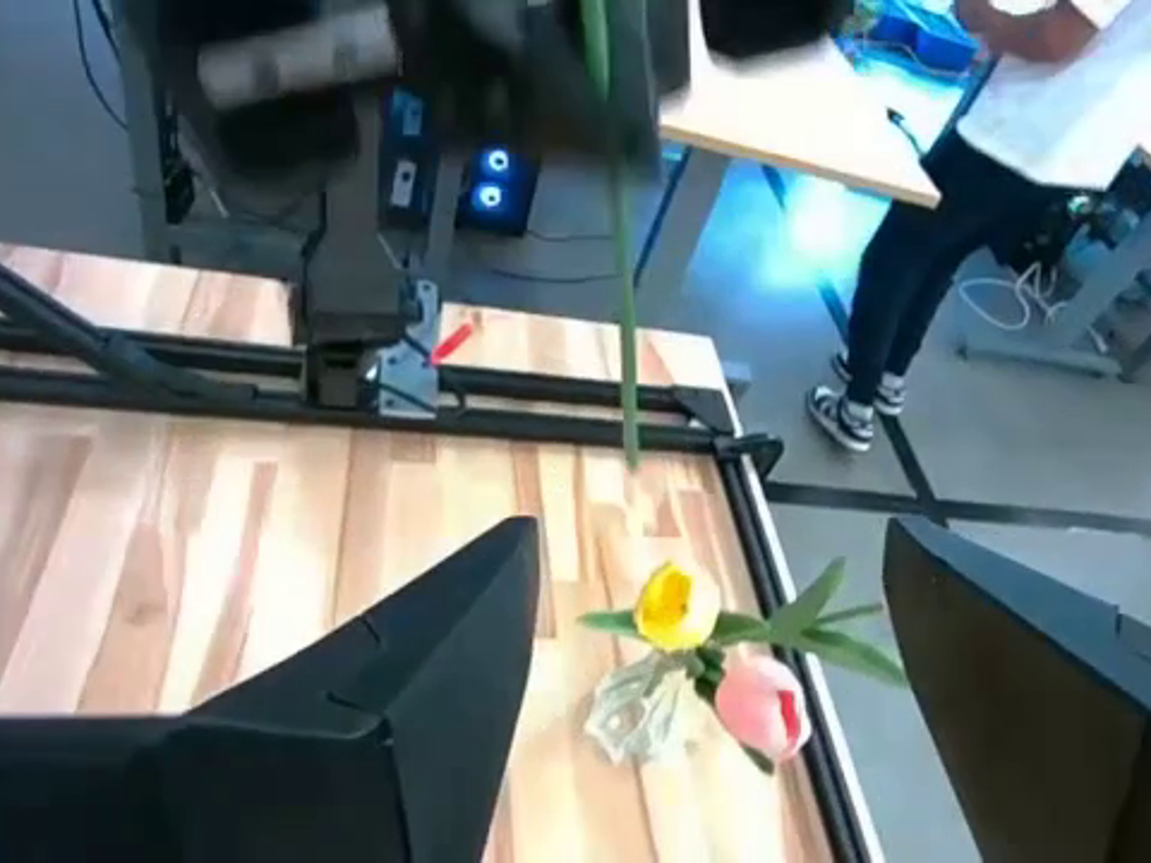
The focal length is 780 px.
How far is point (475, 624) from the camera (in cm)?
7.5
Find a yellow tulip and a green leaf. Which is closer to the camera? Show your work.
Yellow tulip: pixel (679, 598), depth ~ 30.2 cm
Green leaf: pixel (792, 619), depth ~ 41.0 cm
Comparison: 30.2 < 41.0
Closer to the camera: yellow tulip
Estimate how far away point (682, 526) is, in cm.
72.8
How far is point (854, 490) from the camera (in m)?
2.150
